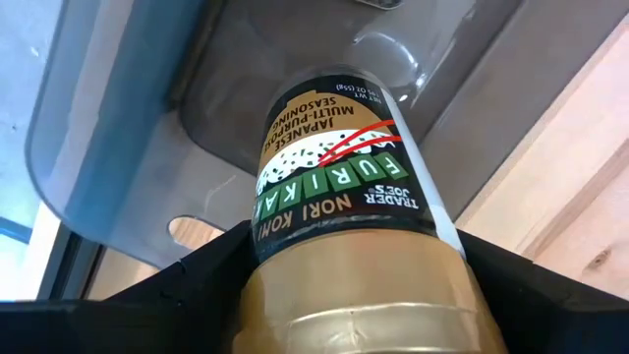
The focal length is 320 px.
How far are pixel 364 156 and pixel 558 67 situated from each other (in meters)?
0.143

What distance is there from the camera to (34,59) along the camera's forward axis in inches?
6.06

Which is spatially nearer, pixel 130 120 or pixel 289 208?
pixel 289 208

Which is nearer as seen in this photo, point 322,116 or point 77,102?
point 322,116

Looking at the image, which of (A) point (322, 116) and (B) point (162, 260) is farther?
(B) point (162, 260)

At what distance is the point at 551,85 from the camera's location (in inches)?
6.39

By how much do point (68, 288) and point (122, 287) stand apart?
0.028 metres

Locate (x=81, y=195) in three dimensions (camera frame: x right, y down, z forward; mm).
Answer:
(-125, 8, 167)

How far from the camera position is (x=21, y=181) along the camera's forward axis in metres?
0.174

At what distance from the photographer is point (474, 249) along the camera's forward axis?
8.4 centimetres

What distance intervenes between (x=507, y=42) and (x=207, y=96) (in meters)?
0.152

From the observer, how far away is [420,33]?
153 mm

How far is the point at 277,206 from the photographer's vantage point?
3.23 inches

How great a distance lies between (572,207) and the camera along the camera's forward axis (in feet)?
0.618

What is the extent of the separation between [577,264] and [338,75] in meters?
0.204

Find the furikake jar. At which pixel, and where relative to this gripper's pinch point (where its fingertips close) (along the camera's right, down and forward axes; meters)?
(343, 187), offset (-0.004, -0.017, -0.033)

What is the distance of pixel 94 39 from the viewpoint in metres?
0.136

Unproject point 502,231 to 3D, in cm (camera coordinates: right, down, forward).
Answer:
(11.4, 3.2, 19.4)
